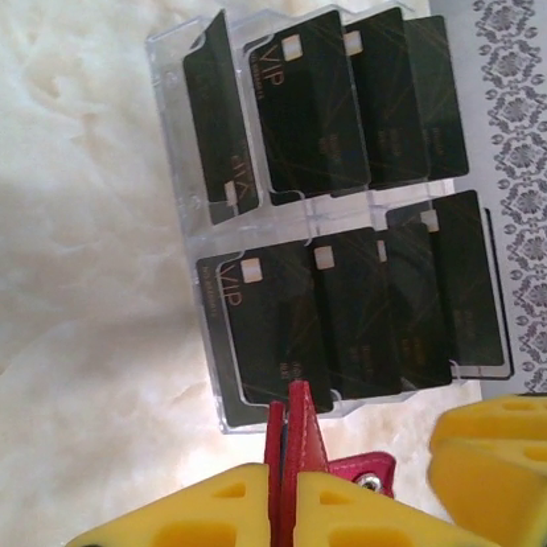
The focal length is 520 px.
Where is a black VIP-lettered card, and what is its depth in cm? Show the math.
Pixel: (301, 70)
Edge pixels: (293, 25), (321, 193)
Apparent span = sqrt((321 - 293)^2 + (193 - 25)^2) = 170 px
Physical span ≈ 8.4 cm
Distance = focal length * physical span / apparent span = 520 * 8.4 / 170 = 25.7 cm
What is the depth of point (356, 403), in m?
0.268
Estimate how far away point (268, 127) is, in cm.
26.9
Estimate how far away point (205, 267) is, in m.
0.255
